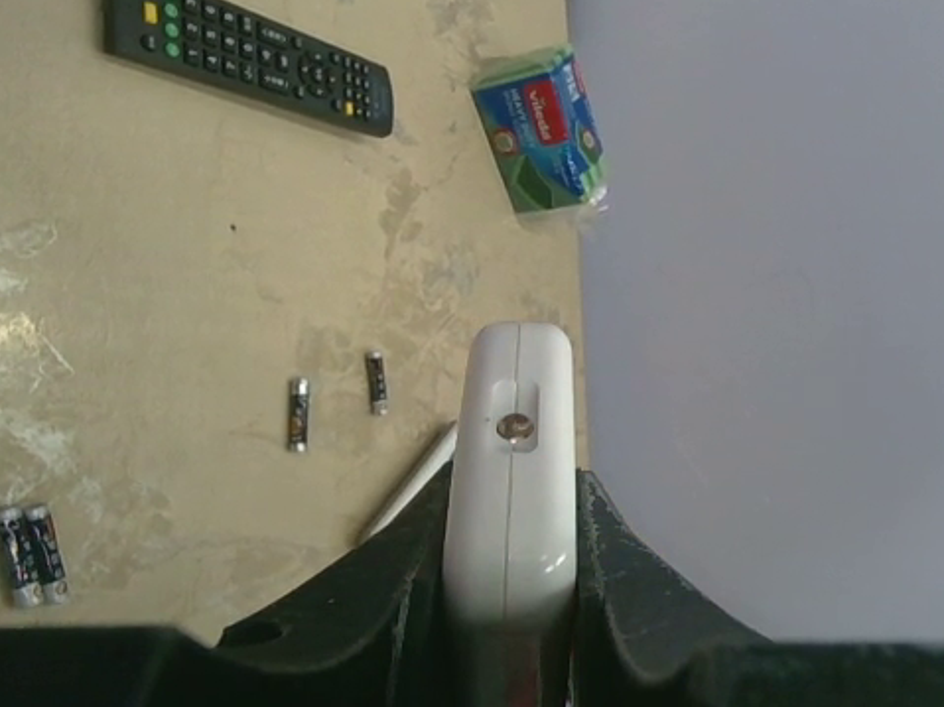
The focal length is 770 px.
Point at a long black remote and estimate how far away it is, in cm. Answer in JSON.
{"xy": [172, 28], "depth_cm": 37.4}
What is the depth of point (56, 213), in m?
0.337
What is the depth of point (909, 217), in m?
0.707
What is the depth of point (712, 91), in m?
0.796
